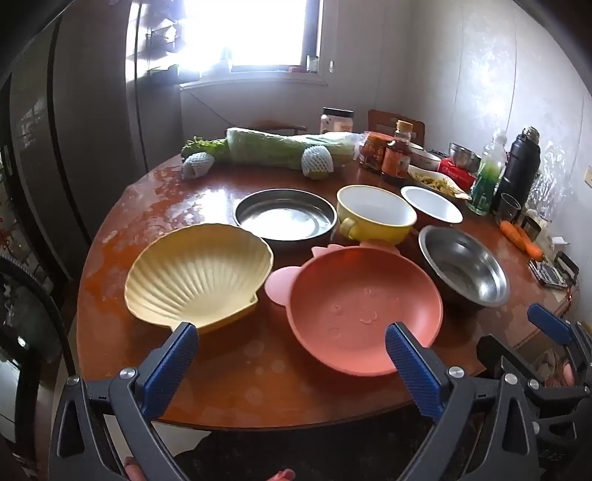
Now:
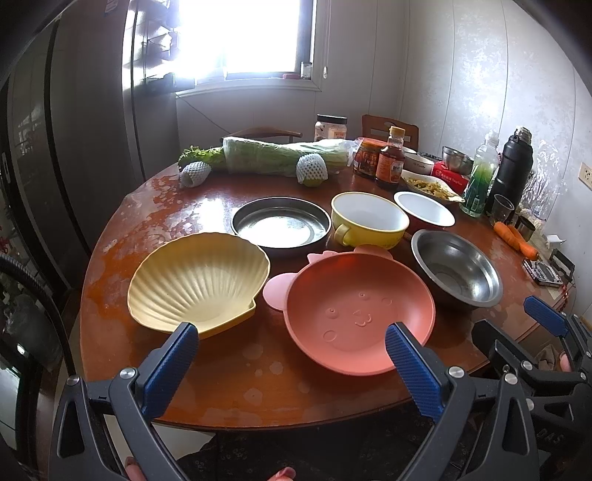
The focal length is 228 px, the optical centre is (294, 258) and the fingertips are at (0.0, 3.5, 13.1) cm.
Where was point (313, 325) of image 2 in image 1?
[317, 321]
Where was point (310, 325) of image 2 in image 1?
[314, 322]
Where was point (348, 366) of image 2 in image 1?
[352, 366]
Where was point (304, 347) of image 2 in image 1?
[307, 345]
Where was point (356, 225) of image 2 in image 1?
[363, 219]
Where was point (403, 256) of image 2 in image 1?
[411, 252]
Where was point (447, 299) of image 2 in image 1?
[454, 298]
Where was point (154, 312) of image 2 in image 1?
[152, 305]
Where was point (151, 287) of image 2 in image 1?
[150, 280]
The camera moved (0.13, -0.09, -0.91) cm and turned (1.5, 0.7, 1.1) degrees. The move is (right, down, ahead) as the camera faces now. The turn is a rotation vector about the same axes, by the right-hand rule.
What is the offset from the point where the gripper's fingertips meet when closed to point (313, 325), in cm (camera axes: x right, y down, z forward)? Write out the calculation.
Match in image 1: (317, 321)
Lens distortion: small
Without the rotation = (317, 321) rotated by (-1.5, -0.7, -1.1) degrees = (316, 327)
Disparity in x = 316 − 313 = 3 px, too small to triangulate
Estimated depth ≈ 20.0 cm
Right of the camera ≈ 1.8 cm
Down from the camera ≈ 6.0 cm
From the fingertips = (right, down, depth) − fingertips = (1.8, 6.0, 20.0) − (0.0, 3.5, 13.1) = (1.8, 2.5, 6.9) cm
If I closed now, would that point be between the fingertips? no
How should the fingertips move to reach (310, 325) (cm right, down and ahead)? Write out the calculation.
Match in image 1: (314, 322)
Lens distortion: small
Without the rotation = (314, 322) rotated by (-1.5, -0.7, -1.1) degrees = (313, 328)
Disparity in x = 313 − 310 = 3 px, too small to triangulate
Estimated depth ≈ 19.8 cm
Right of the camera ≈ 1.5 cm
Down from the camera ≈ 6.0 cm
From the fingertips = (right, down, depth) − fingertips = (1.5, 6.0, 19.8) − (0.0, 3.5, 13.1) = (1.5, 2.5, 6.7) cm
If I closed now, would that point be between the fingertips? no
